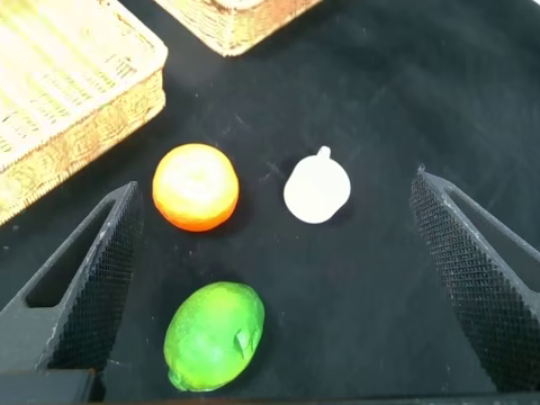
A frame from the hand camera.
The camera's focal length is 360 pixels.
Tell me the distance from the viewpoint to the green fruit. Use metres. 0.238 metres
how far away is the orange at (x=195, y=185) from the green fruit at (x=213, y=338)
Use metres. 0.117 metres
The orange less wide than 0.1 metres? yes
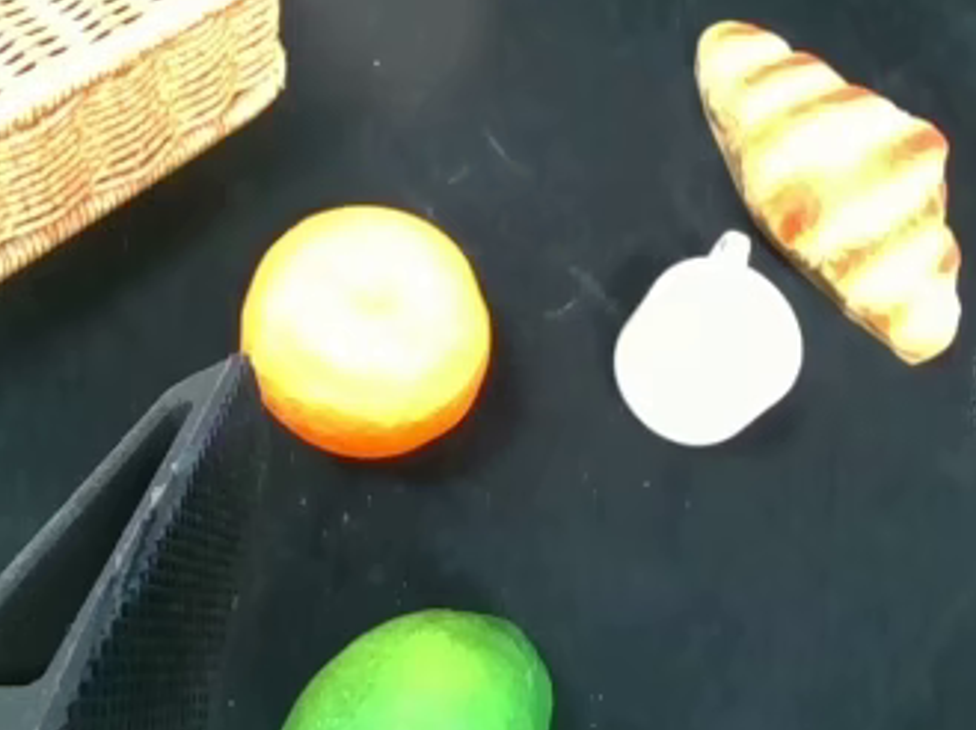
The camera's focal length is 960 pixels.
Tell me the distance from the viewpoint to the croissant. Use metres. 0.348 metres
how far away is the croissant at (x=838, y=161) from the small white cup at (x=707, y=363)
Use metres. 0.102 metres
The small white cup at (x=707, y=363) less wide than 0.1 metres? yes
